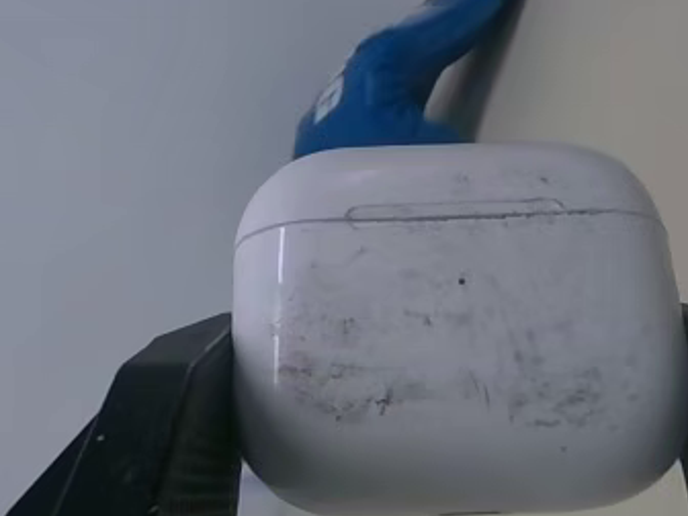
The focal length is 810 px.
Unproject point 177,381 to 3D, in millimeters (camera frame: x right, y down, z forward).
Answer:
(-16, 12, 80)

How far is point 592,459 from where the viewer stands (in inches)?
3.17

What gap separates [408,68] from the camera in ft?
1.841

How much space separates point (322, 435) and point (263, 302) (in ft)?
0.054

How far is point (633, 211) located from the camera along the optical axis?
9.2 cm

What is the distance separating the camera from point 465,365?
80 mm

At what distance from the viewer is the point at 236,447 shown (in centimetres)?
9.1

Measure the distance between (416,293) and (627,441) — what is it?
0.026 m

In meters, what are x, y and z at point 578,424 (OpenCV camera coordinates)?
(0.024, 0.017, 0.079)

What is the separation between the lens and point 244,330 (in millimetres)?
90

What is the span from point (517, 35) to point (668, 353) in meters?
0.561

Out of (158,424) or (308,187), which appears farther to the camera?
(308,187)

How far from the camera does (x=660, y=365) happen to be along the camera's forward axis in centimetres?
8.2

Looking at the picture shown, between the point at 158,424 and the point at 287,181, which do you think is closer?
the point at 158,424

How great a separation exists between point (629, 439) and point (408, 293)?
0.027 m

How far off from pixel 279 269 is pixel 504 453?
0.031 metres

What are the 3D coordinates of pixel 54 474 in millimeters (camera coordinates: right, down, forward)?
(-24, 18, 68)

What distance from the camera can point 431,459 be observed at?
81mm

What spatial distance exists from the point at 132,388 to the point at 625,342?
0.050 metres

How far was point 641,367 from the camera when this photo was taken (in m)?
0.081
